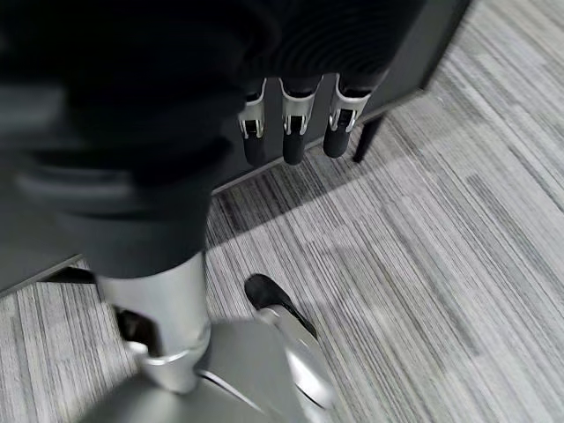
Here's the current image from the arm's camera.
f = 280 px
Question: Is the spot at (196, 347) more remote from the camera than the spot at (107, 344)? Write 1 for yes and 0 for no.
Answer: 0

Question: What's the z-distance of the spot at (367, 249) from the camera? In inches, please.
Answer: 22.6 inches

Question: How far is the spot at (418, 31) to the spot at (196, 347)? In inches, please.
Answer: 14.5 inches

